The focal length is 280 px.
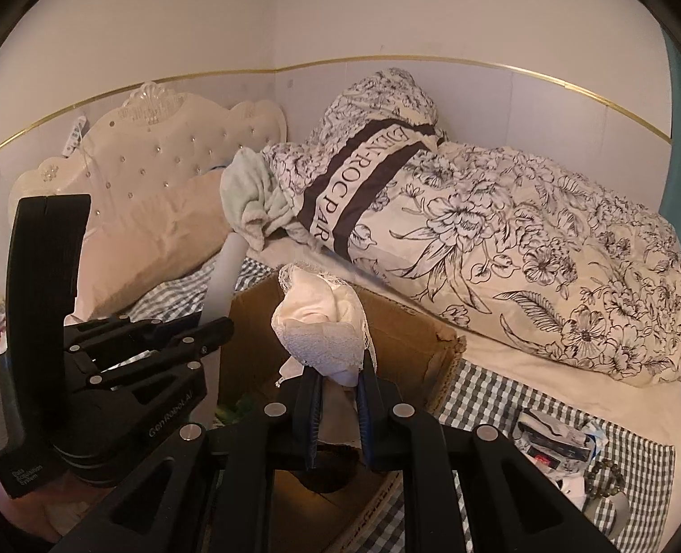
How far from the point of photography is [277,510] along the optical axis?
20.8cm

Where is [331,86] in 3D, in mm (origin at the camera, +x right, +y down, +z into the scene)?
(-43, -992, 1193)

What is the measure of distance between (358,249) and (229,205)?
1.205ft

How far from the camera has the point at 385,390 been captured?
3.57 inches

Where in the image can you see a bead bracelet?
[607,475]

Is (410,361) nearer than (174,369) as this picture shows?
No

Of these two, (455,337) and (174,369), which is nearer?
(174,369)

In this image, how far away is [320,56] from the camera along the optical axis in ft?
3.721

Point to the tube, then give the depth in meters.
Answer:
[226,272], 0.190 meters

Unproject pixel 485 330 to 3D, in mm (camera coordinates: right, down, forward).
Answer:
(235, 85, 398)

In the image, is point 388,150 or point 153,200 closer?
point 388,150

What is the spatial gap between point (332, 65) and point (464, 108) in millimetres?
720

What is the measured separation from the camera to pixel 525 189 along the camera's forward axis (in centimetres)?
44.3

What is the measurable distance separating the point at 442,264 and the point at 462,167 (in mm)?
337

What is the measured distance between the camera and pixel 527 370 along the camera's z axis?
35.2cm

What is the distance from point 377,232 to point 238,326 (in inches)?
10.61

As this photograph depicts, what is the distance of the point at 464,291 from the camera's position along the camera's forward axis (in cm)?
39.7

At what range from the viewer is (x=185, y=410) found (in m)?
0.099

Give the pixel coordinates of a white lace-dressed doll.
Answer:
[325,325]

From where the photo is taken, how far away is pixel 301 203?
21.08 inches

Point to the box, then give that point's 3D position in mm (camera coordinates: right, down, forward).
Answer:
(406, 334), at (67, 59, 273)
